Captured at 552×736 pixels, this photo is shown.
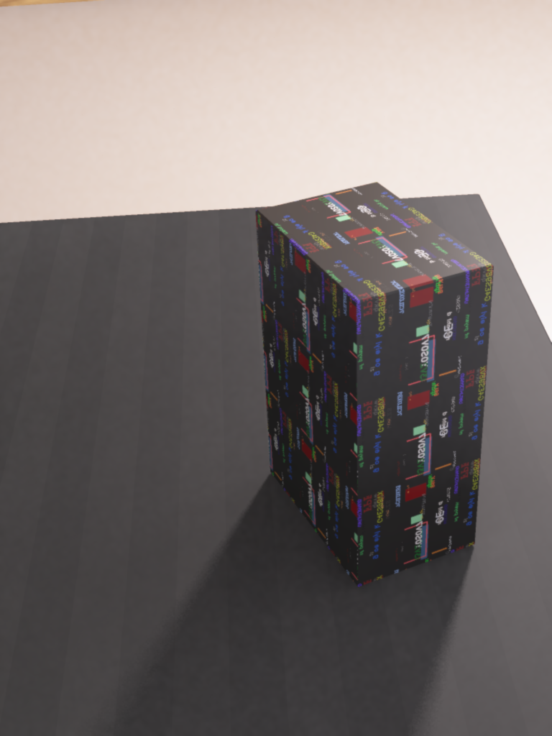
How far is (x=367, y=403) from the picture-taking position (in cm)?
50.1

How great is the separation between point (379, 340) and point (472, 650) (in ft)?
0.498

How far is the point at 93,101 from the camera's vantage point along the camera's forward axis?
9.664ft

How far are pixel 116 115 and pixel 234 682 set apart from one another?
2.495 metres

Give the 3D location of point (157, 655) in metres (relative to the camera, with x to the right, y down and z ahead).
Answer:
(-0.054, 0.132, 0.527)

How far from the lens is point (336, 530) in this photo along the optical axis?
56.4 centimetres

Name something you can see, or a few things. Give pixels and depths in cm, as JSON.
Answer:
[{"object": "box", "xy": [374, 375], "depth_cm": 49.5}]

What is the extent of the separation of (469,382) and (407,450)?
42 millimetres

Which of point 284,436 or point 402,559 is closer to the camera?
point 402,559

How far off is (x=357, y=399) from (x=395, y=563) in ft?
0.348

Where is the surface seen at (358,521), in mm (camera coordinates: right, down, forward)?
(38, 72, 535)

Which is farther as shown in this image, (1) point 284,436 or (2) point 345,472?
(1) point 284,436

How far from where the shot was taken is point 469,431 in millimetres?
538

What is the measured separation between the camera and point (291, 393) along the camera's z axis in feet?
1.877

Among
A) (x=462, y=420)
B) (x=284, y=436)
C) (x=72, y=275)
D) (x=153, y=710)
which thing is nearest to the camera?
(x=153, y=710)

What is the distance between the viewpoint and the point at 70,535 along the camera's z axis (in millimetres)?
600

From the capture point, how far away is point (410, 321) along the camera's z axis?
19.25 inches

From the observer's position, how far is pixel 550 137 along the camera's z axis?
8.574ft
